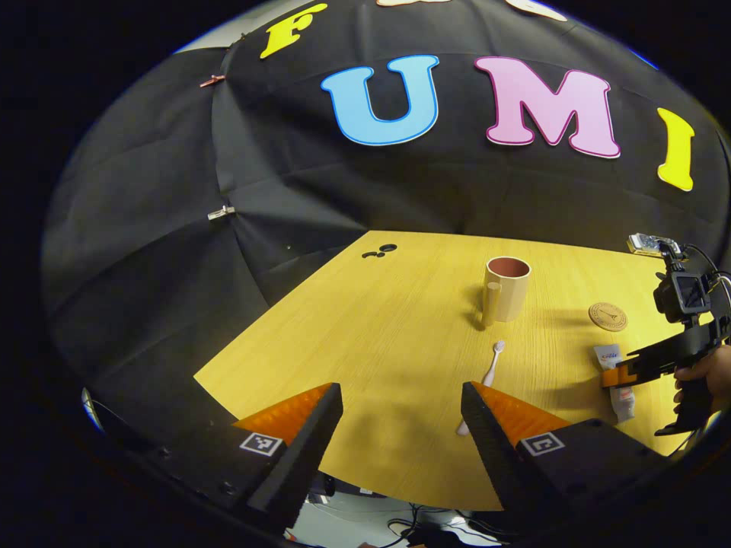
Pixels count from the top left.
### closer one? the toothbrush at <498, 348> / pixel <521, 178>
The toothbrush at <498, 348>.

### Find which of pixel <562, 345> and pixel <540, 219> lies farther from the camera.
Pixel <540, 219>.

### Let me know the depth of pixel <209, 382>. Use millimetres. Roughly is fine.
Around 340 mm.

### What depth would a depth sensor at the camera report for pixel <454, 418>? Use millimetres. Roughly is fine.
Around 232 mm.

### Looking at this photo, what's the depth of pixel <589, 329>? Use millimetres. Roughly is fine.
Around 276 mm.

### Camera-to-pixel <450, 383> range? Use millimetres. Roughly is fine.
Around 281 mm.

